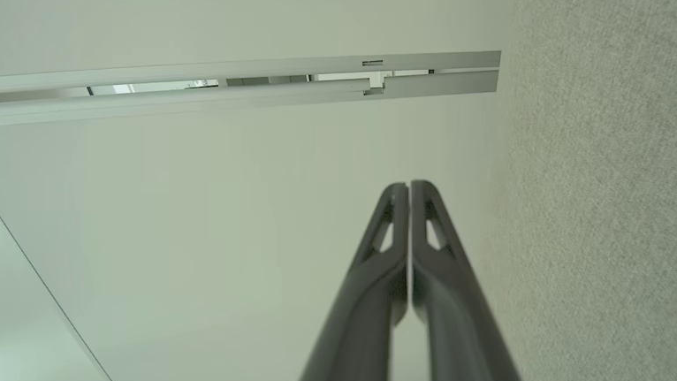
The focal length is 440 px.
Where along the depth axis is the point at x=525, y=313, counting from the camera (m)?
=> Roughly 0.338 m.
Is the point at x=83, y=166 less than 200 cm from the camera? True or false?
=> True.
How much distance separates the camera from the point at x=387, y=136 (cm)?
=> Roughly 81.2 cm.
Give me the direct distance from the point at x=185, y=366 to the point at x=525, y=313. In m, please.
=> Roughly 1.128 m.
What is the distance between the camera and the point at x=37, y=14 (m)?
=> Roughly 0.714 m.
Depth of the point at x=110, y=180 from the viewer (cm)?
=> Roughly 89.1 cm.
